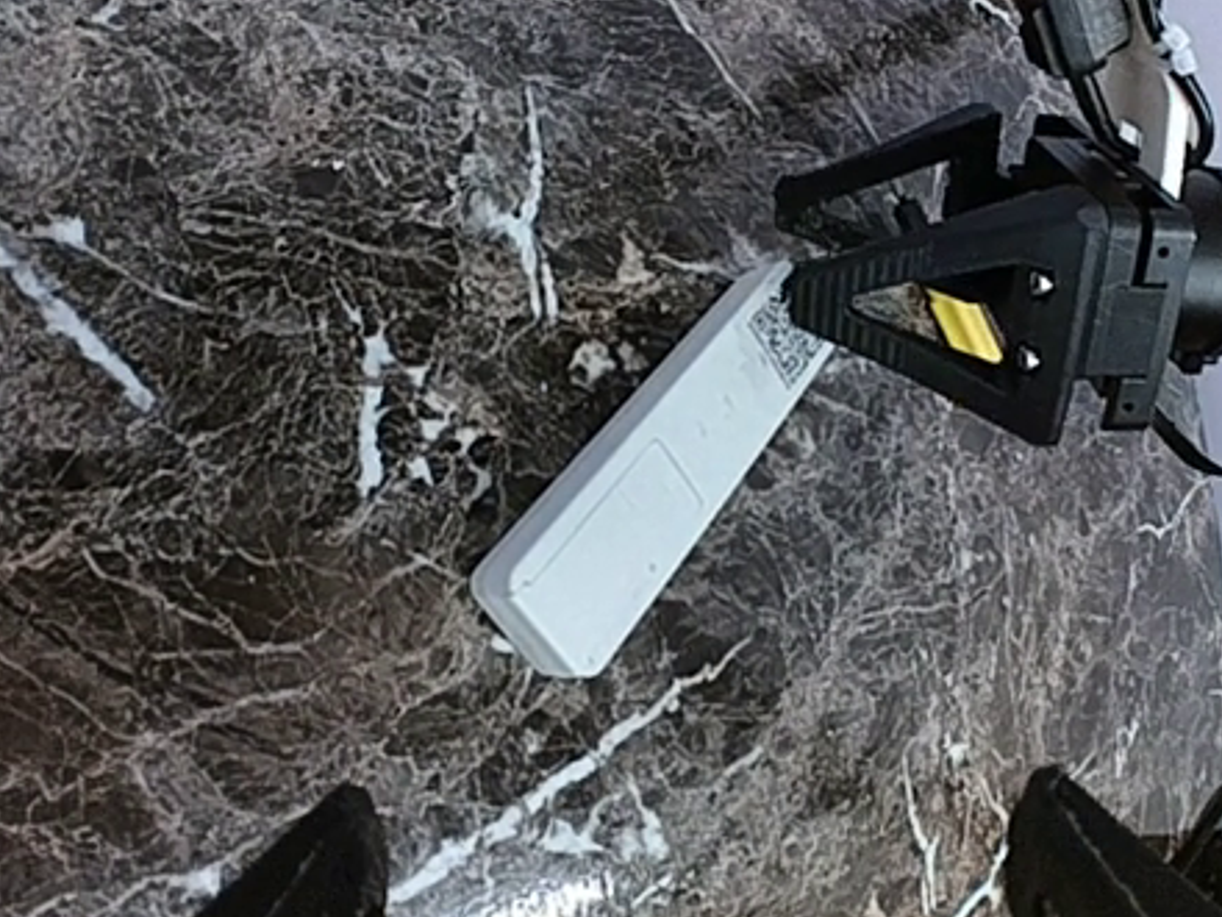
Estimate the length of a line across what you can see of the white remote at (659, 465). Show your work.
Physical size ~ 3.9 cm
Opposite edges: (609, 421), (716, 515)
Size in pixels = sqrt((716 - 609)**2 + (515 - 421)**2) = 142 px
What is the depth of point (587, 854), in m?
0.22
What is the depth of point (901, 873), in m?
0.31
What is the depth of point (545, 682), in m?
0.23
